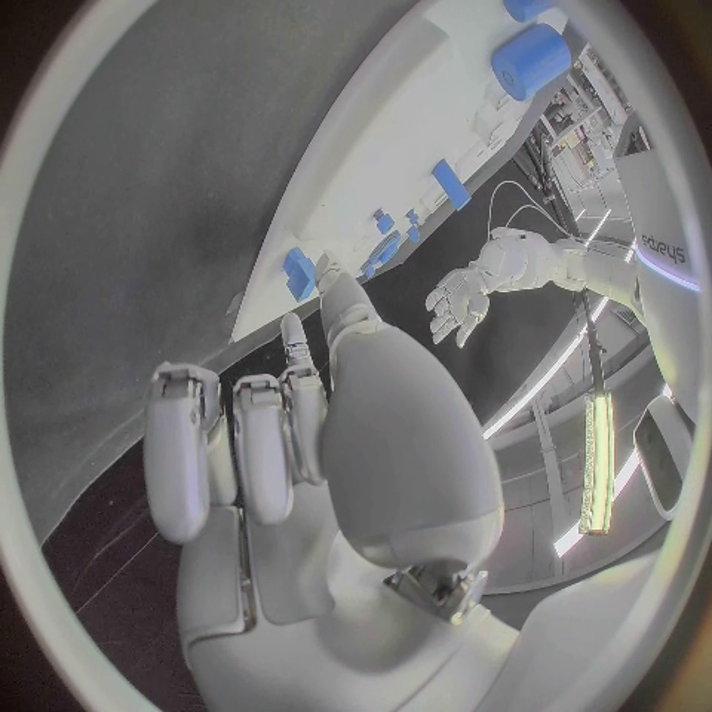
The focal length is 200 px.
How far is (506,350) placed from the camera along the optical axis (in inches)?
42.95

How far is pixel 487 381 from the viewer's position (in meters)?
1.187

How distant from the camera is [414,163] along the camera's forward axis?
4.47 inches

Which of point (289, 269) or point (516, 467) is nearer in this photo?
point (289, 269)

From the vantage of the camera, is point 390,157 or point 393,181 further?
point 393,181

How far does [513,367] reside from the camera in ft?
3.663

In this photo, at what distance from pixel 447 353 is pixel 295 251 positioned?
1.219 metres

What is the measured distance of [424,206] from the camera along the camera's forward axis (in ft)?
0.873

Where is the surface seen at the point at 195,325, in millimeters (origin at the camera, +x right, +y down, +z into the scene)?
(-106, -16, 113)

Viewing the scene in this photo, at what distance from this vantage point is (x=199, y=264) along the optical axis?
8.0 centimetres

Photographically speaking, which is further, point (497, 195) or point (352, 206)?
point (497, 195)

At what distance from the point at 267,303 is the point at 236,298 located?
4.0cm

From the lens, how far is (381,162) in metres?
0.091

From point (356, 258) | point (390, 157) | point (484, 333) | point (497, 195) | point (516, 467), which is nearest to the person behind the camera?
point (390, 157)

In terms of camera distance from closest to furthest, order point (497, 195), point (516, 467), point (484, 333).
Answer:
point (497, 195)
point (484, 333)
point (516, 467)

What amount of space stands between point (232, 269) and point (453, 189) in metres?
0.176

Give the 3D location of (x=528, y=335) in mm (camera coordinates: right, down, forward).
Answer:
(1215, -105, 1031)

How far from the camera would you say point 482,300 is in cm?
30.9

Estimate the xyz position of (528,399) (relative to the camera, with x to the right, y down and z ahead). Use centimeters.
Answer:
(223.6, 44.4, 187.7)

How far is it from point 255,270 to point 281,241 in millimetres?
24

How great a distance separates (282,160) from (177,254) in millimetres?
57

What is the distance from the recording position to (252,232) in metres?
0.094

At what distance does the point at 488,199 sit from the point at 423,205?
634 millimetres
